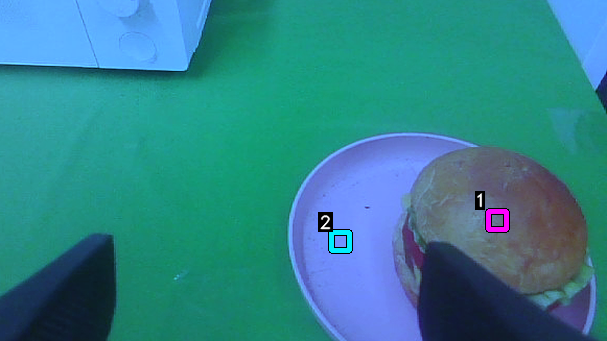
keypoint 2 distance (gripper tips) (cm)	28.7
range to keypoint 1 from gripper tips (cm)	21.8
